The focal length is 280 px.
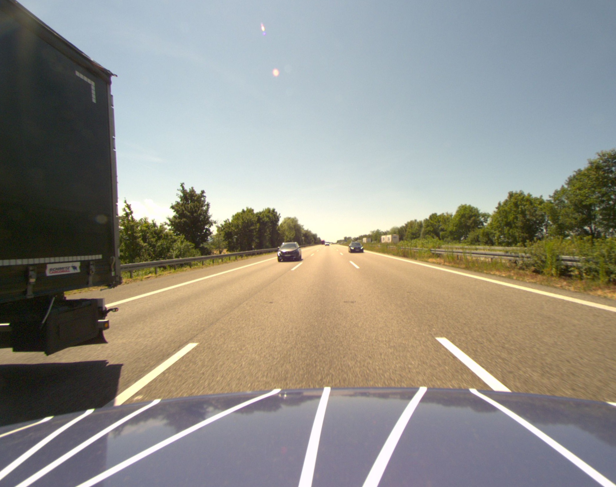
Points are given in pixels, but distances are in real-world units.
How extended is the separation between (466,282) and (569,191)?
38414mm

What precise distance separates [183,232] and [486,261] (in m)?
29.2

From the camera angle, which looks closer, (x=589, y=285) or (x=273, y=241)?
(x=589, y=285)

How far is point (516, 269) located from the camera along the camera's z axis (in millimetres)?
12420

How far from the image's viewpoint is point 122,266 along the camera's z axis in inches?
168

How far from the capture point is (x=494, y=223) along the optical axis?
49810mm

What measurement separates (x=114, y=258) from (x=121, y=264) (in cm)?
15

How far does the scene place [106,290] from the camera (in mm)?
3931

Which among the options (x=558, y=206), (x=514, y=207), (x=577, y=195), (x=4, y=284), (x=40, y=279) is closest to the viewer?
(x=4, y=284)

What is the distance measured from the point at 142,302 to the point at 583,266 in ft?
44.7

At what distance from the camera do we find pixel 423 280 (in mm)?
11059

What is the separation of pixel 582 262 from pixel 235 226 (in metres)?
42.5

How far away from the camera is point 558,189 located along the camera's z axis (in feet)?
117

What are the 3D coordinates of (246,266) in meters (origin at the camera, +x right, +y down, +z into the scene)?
(-4.46, 1.70, 21.02)

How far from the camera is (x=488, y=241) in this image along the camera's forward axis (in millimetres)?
51549

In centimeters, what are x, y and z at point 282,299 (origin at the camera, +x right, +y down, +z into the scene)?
(-72, 166, 844)

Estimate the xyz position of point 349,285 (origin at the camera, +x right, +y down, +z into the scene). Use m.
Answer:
(1.58, 1.57, 10.51)

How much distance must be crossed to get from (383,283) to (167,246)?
1948 cm

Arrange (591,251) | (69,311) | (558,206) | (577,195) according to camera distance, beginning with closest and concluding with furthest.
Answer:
(69,311), (591,251), (577,195), (558,206)

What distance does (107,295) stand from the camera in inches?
157

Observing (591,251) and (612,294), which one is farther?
(591,251)

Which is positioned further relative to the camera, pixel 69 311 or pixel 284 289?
pixel 284 289

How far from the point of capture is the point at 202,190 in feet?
112
